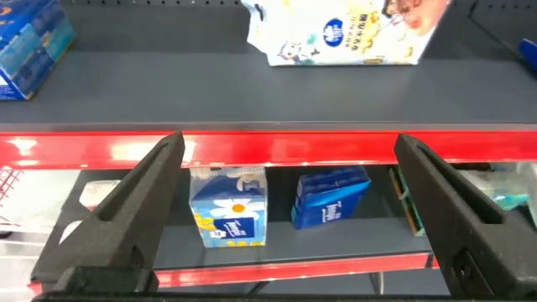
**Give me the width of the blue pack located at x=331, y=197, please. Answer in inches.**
Around 6.3 inches

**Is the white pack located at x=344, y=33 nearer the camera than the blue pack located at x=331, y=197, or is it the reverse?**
The white pack

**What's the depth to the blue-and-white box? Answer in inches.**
Around 19.7 inches

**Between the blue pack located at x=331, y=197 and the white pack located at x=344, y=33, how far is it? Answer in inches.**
Around 13.7 inches

